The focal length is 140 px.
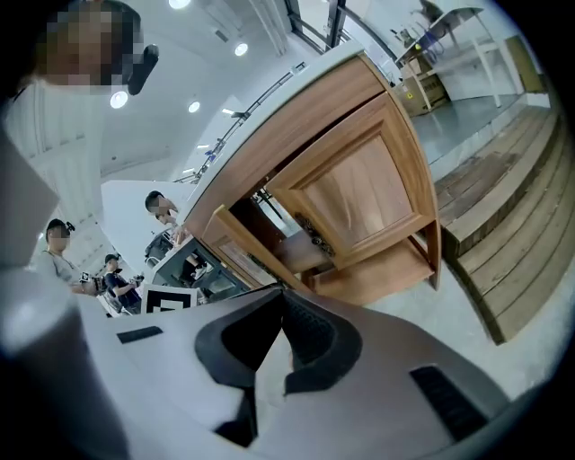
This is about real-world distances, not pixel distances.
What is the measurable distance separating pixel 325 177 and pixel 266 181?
112mm

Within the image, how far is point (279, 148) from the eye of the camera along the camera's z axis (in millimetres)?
211

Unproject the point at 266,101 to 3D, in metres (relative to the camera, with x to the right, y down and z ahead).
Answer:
(-0.030, -0.199, 0.171)

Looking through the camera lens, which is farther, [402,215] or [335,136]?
[402,215]

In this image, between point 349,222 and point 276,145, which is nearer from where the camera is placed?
point 276,145

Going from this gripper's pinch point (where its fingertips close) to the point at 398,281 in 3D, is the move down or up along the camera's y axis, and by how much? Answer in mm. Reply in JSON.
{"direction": "down", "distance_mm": 152}

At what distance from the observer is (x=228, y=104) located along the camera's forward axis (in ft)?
14.927

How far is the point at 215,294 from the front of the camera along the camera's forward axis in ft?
4.268

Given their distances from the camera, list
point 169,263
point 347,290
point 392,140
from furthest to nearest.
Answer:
point 169,263
point 347,290
point 392,140

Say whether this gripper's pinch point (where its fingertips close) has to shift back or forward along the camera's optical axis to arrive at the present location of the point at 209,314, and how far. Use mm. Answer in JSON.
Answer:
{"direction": "back", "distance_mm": 45}

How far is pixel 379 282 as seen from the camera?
0.444 m

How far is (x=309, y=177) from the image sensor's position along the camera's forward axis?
22.9cm

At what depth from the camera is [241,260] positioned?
0.381 metres

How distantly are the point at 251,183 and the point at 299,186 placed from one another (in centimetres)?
9.3

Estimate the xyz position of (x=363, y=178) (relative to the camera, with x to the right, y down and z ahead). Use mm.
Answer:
(137, -83, 213)

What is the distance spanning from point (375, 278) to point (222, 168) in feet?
2.054

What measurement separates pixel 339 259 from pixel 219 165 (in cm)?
33.3

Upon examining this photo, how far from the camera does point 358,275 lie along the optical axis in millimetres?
534

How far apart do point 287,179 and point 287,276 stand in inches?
7.10

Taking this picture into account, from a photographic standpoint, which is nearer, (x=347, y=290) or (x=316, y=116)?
(x=316, y=116)

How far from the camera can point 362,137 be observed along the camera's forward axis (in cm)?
17.6

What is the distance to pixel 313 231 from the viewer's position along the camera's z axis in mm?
276

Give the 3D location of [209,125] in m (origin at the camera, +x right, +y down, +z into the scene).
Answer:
(-3.449, -4.572, 4.888)

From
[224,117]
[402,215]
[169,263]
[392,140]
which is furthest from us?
[224,117]

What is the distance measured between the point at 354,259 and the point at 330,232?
0.331ft

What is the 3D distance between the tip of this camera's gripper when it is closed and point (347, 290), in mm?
540

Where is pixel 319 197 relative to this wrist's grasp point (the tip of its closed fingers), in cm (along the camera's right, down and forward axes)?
(7.0, -10.6, 14.1)
